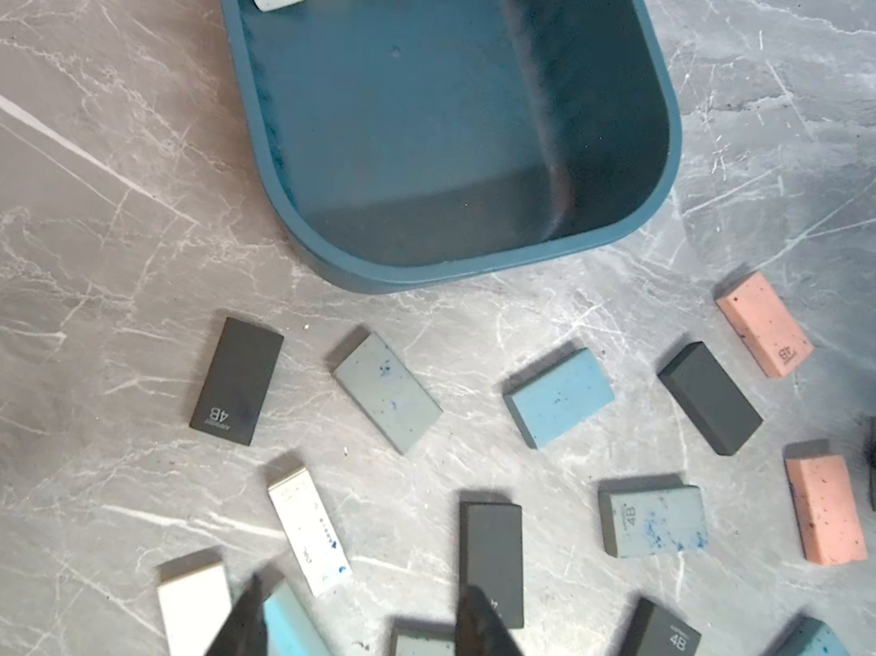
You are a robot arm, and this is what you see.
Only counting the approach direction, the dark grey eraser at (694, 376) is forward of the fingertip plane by 6 in.
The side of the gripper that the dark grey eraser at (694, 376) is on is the right.
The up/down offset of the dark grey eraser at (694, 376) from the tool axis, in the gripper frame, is 2 in down.
